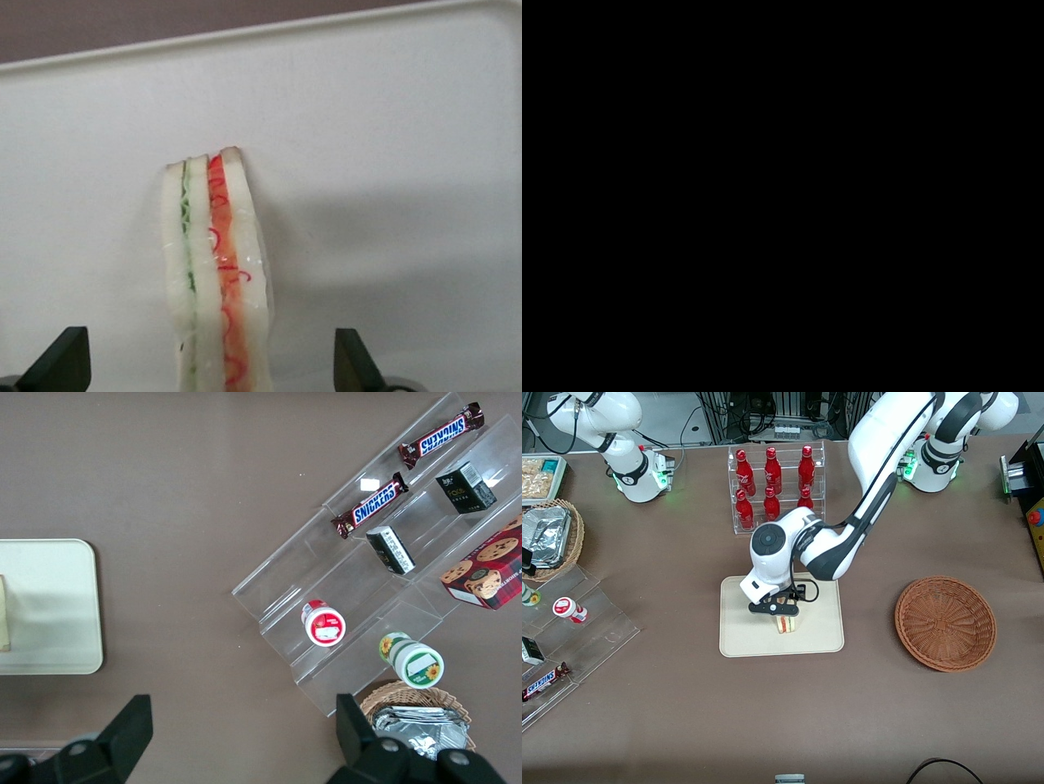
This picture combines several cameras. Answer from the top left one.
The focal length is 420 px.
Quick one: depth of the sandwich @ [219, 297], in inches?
7.8 in.
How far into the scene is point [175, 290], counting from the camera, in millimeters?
204 mm.
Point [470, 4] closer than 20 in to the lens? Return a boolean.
True
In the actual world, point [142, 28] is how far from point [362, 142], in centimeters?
14.7 cm.
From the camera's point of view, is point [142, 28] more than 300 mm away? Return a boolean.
False
